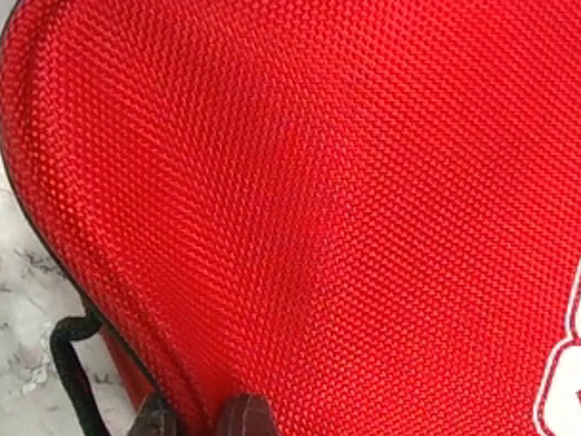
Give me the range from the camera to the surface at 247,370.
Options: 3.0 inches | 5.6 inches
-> 5.6 inches
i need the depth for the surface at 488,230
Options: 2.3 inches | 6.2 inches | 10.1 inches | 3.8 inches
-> 6.2 inches
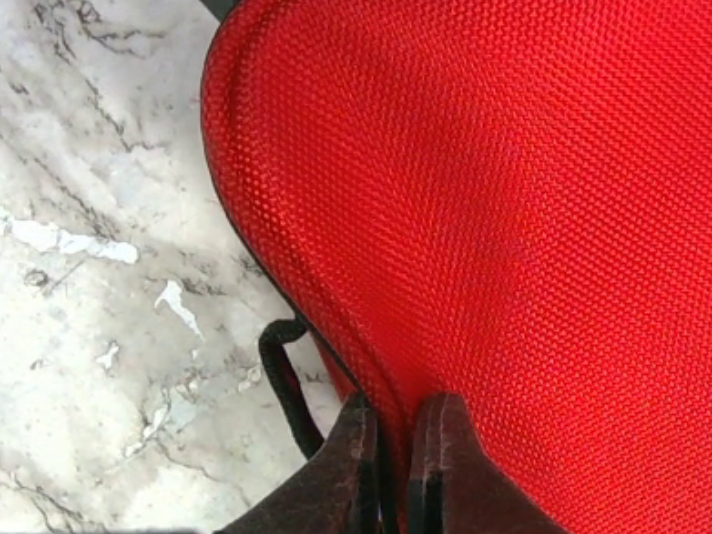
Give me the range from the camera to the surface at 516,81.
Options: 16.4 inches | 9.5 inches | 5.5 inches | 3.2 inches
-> 5.5 inches
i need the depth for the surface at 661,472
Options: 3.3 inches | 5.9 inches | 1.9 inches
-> 5.9 inches
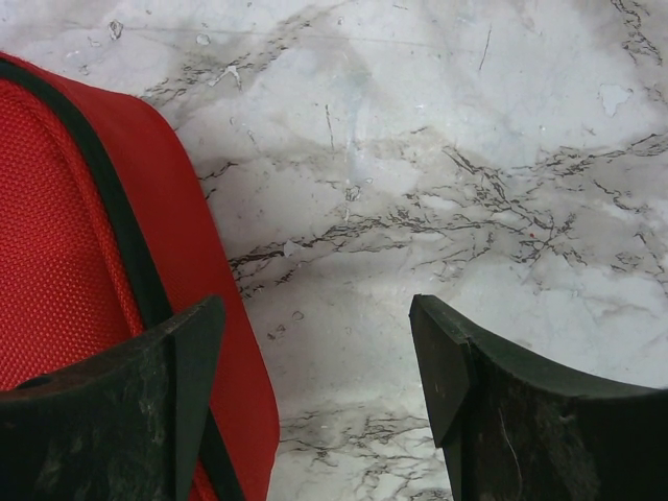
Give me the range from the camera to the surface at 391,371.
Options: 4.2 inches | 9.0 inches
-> 9.0 inches
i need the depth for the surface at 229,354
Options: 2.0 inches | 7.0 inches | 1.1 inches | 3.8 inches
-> 7.0 inches
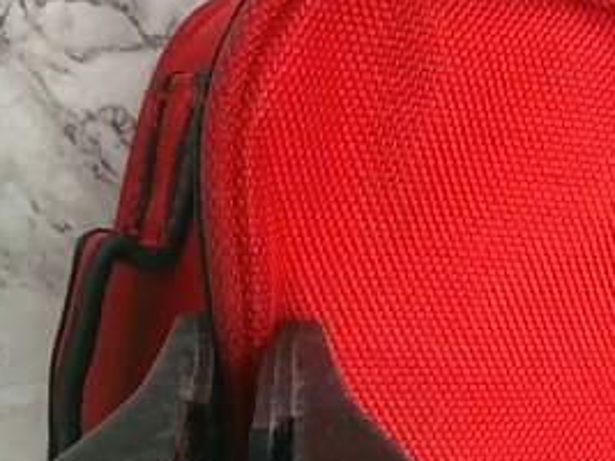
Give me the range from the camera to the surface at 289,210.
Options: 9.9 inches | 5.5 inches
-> 5.5 inches
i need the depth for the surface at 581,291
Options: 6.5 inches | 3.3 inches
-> 6.5 inches
